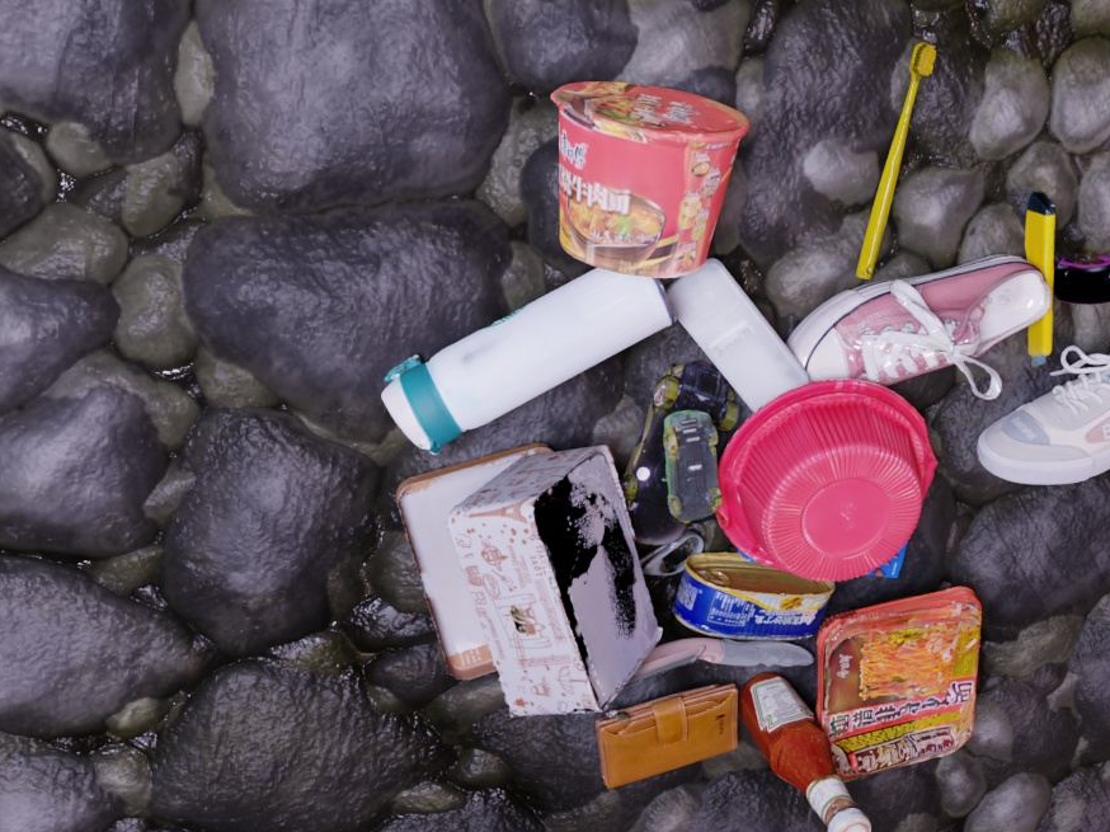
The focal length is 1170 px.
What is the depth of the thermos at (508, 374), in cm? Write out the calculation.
Opposite edges: (395, 424), (658, 281)
Actual span across the view ≈ 22.8 cm
Apparent span = √((658 - 395)² + (424 - 281)²) = 299 px
Depth = focal length · actual span / apparent span = 1170 · 22.8 / 299 = 89.2 cm
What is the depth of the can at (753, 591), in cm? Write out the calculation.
Opposite edges: (680, 578), (820, 623)
Actual span across the view ≈ 13.0 cm
Apparent span = √((820 - 680)² + (623 - 578)²) = 147 px
Depth = focal length · actual span / apparent span = 1170 · 13.0 / 147 = 103.5 cm
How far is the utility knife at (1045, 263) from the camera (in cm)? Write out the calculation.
Opposite edges: (1040, 192), (1037, 365)
Actual span across the view ≈ 15.1 cm
Apparent span = √((1040 - 1037)² + (365 - 192)²) = 173 px
Depth = focal length · actual span / apparent span = 1170 · 15.1 / 173 = 102.1 cm
